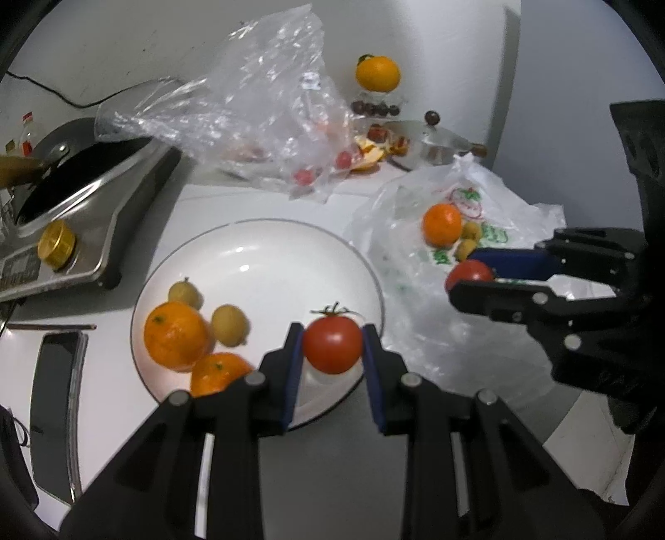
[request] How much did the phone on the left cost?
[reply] The photo can't tell that.
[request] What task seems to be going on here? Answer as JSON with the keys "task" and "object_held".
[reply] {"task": "moving produce between a plate and a plastic bag", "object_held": "tomato"}
[request] Which has the lower depth value, the white plate @ (x=266, y=258) or the spot at (x=539, y=296)?
[reply] spot at (x=539, y=296)
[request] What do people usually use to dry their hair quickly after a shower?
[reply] A hair dryer
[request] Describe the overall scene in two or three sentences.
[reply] A white tabletop holds a round dish with fruit, plastic bags, a phone and a cooking appliance with a pan on it. Black gripper jaws in the foreground hold a tomato over the dish, and another black gripper reaches in from the right. A pale wall stands behind the table.
